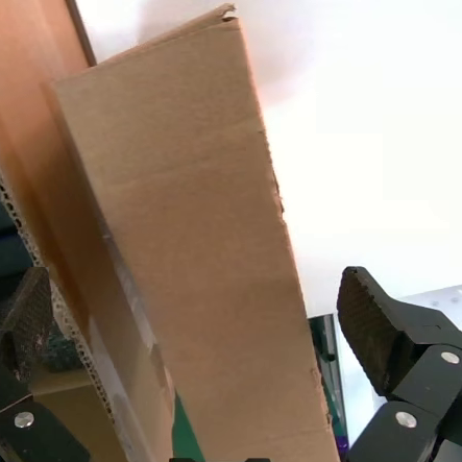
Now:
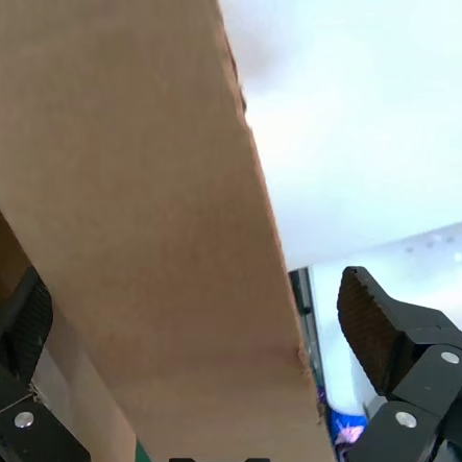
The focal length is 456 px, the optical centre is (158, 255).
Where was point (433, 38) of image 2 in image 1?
[440, 123]
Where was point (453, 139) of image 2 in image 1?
[461, 207]
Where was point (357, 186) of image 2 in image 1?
[374, 244]
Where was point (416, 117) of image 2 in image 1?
[427, 187]
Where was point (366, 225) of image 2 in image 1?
[383, 279]
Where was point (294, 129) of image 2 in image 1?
[319, 193]
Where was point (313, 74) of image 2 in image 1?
[336, 148]
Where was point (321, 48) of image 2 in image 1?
[343, 128]
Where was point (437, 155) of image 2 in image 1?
[447, 221]
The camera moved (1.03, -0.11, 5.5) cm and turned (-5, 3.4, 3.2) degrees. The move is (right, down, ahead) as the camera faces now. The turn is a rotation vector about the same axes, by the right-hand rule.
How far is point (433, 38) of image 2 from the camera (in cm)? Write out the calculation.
Match in image 1: (440, 123)
Lens distortion: small
Corrected for the turn = (440, 123) rotated by (5, -3.4, -3.2) degrees = (403, 69)
Parallax in y = 69 - 38 = 31 px
Pixels from centre = 69 - 255 = -186 px
Depth = (focal length · move down - pixels from centre · move ahead) / parallax = (456 · (-0.11) - (-186) · 5.5) / 31 = (-50.16 - (-1023)) / 31 = 972.84 / 31 = 31.4 cm
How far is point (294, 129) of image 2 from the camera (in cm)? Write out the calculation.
Match in image 1: (319, 193)
Lens distortion: small
Corrected for the turn = (319, 193) rotated by (5, -3.4, -3.2) degrees = (287, 145)
Parallax in y = 145 - 129 = 16 px
Pixels from centre = 145 - 255 = -110 px
Depth = (focal length · move down - pixels from centre · move ahead) / parallax = (456 · (-0.11) - (-110) · 5.5) / 16 = (-50.16 - (-605)) / 16 = 554.84 / 16 = 34.7 cm
